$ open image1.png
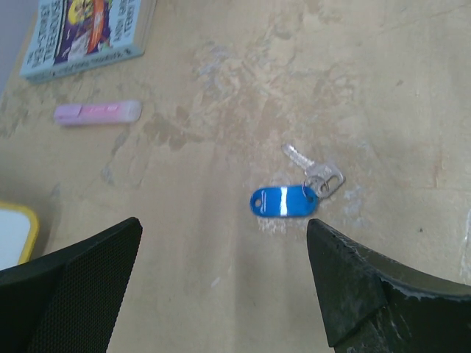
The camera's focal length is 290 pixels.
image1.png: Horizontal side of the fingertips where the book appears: left
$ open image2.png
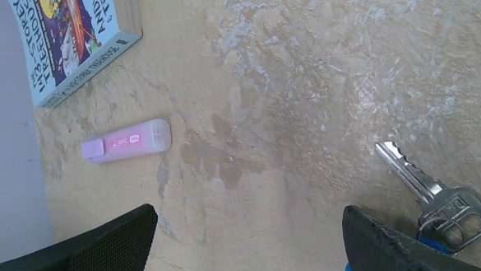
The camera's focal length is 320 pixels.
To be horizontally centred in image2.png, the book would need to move right.
